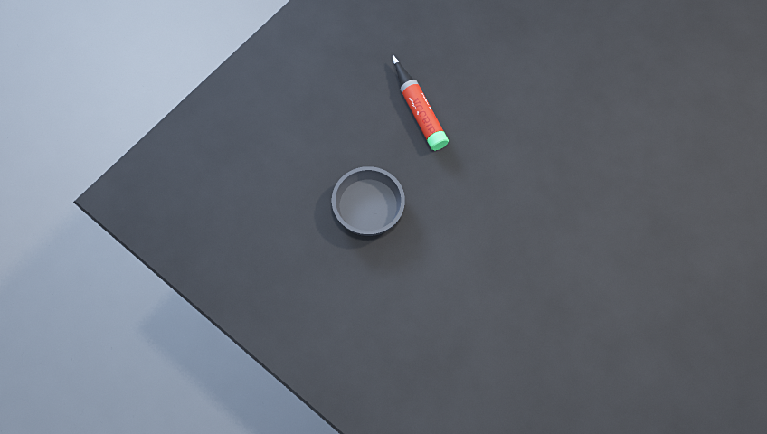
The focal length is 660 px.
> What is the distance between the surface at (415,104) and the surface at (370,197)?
Around 4 inches
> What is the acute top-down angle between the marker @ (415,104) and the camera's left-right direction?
Around 66 degrees
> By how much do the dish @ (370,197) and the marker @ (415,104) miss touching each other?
Around 2 inches
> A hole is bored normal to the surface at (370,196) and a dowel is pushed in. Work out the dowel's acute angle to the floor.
Around 90 degrees
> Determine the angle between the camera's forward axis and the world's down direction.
Around 21 degrees
